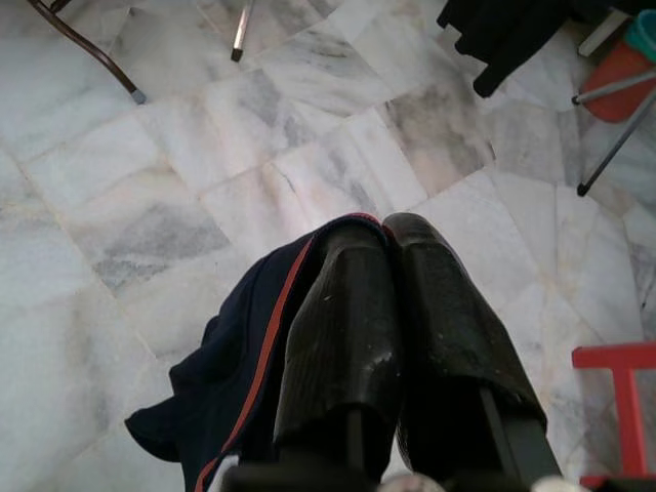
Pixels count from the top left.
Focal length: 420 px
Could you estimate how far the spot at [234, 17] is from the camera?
45.2 inches
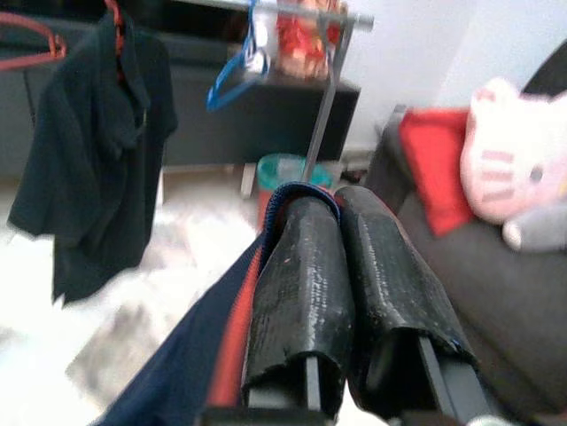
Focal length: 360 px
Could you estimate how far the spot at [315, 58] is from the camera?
54.1 inches
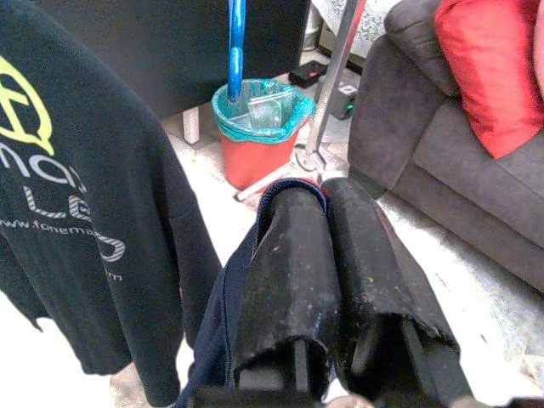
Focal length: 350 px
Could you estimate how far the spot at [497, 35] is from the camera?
24.0 inches
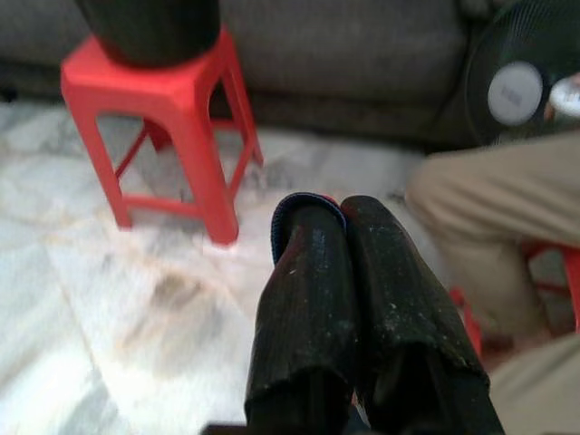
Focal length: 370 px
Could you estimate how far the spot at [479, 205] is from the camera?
20.9 inches
